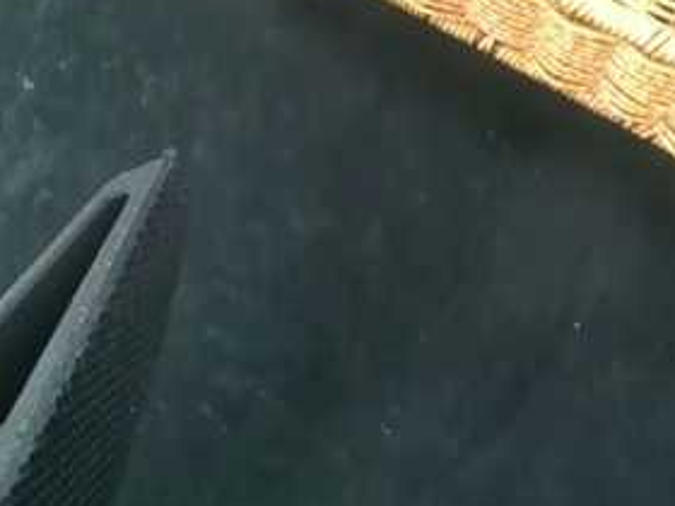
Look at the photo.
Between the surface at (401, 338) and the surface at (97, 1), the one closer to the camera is the surface at (401, 338).
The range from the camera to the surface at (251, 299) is 29 centimeters.
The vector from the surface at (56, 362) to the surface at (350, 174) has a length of 22 centimeters.
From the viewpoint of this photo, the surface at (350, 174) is 30 centimeters away.
